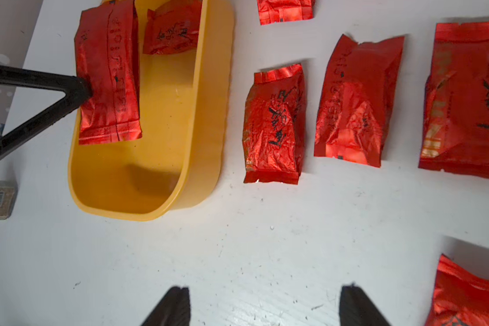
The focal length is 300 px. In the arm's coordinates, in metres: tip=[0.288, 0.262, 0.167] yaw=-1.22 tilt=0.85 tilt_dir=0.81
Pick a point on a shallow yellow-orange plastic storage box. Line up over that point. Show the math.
Shallow yellow-orange plastic storage box: pixel (132, 179)
Spot straight below the gripper: (353, 255)
Gap right in the image ≈ -0.246 m
Gap up in the image ≈ 0.064 m
Image right, in the arm's axes = (cos(yaw), sin(yaw)) = (cos(-1.22), sin(-1.22)) = (0.344, -0.939)
Image up, in the arm's axes = (-sin(yaw), cos(yaw)) = (0.939, 0.344)
Move = gap right × image right + gap up × image up = -0.246 × (0.344, -0.939) + 0.064 × (0.939, 0.344) = (-0.025, 0.253) m
Target = tip + move = (0.288, 0.262) + (-0.025, 0.253) = (0.263, 0.515) m
Length of the move = √((-0.025)² + 0.253²) = 0.254 m
Lined up before moving (within 0.02 m)? 0.254 ≥ 0.02, so no
